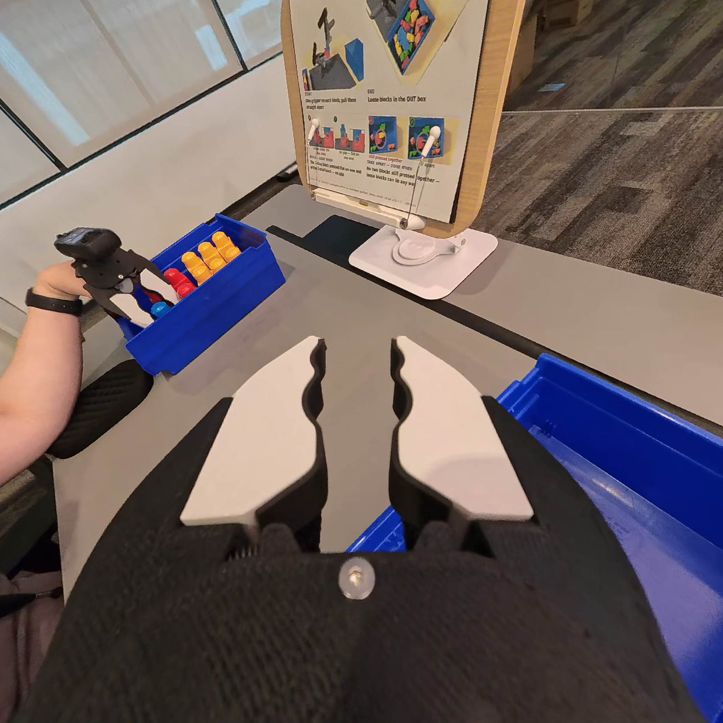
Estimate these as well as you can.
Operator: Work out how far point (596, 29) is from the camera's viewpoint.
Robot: 114.1 inches
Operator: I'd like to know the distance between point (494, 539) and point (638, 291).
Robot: 18.2 inches
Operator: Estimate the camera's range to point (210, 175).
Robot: 103.4 inches
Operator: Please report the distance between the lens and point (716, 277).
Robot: 44.2 inches
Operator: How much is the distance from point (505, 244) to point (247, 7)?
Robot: 129.0 inches
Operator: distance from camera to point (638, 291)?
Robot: 15.0 inches
